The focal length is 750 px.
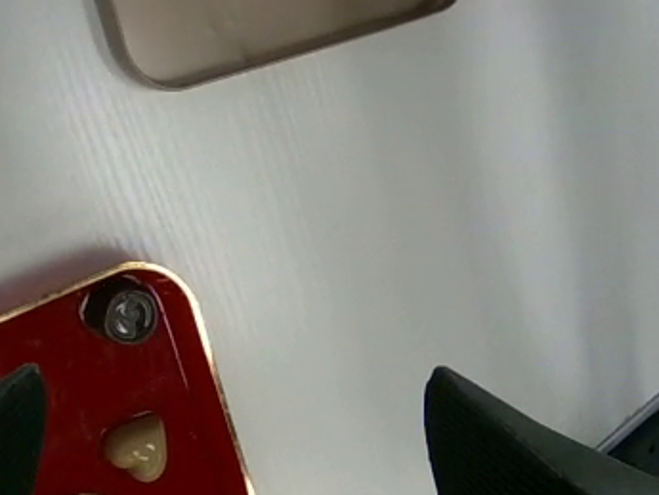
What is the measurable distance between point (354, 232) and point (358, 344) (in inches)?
2.36

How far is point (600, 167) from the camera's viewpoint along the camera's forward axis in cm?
49.0

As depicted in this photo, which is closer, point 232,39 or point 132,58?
point 132,58

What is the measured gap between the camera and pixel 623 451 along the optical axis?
548mm

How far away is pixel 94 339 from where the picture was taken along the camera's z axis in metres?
0.30

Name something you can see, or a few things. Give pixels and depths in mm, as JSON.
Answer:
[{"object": "tan heart", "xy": [136, 444], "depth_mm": 310}]

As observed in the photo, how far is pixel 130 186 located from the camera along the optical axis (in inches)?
11.96

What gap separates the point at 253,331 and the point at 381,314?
79 mm

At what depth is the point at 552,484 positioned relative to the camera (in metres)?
0.09

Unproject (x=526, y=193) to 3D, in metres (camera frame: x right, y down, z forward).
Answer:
(0.113, -0.030, 0.452)

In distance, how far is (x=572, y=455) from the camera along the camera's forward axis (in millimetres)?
101

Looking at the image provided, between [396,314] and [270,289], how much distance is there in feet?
0.27

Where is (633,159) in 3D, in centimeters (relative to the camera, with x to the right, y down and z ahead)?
(19.5, -5.6, 50.9)

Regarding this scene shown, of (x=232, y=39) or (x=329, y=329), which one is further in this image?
(x=329, y=329)

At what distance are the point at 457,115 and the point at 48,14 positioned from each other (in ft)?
0.71

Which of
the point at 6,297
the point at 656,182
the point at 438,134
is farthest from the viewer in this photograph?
the point at 656,182

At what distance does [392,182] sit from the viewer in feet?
1.28

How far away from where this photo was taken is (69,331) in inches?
11.56
